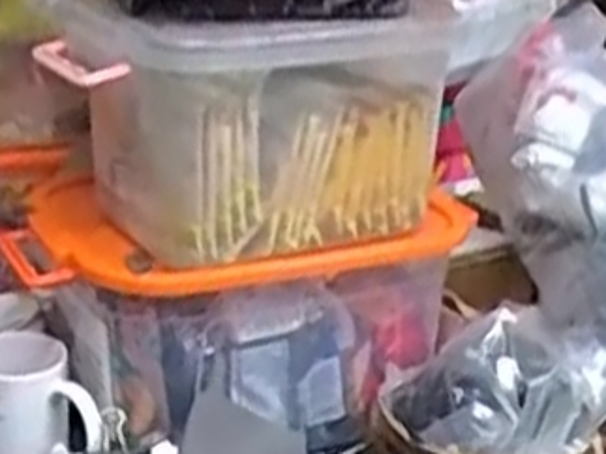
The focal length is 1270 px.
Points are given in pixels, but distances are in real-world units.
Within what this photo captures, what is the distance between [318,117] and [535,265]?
0.960 ft

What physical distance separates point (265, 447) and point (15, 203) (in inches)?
12.17

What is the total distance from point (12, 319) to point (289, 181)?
287mm

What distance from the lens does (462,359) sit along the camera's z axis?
0.95 meters

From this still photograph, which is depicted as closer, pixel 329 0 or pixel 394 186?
pixel 329 0

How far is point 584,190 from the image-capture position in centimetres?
105.4

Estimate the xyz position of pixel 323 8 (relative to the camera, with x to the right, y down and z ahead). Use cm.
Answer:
(1.4, -15.1, 88.7)

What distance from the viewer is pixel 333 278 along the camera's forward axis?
3.207 feet

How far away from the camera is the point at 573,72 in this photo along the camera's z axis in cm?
108.8

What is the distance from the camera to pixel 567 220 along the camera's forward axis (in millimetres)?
1059

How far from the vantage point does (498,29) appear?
1267mm

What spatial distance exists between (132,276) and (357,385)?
220 millimetres

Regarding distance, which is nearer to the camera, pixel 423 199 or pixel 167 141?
pixel 167 141

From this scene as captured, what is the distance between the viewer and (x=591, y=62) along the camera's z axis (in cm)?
109.4

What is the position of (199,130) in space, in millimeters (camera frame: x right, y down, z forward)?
(-70, -66, 868)

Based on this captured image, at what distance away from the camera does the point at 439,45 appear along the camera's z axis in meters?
0.94

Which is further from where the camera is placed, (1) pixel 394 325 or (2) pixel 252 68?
(1) pixel 394 325

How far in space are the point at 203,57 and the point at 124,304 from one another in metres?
0.19

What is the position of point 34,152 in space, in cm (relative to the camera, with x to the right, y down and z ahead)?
(-23.2, -6.4, 109.7)

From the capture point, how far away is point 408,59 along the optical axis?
93.2 cm

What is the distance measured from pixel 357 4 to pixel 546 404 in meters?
0.32
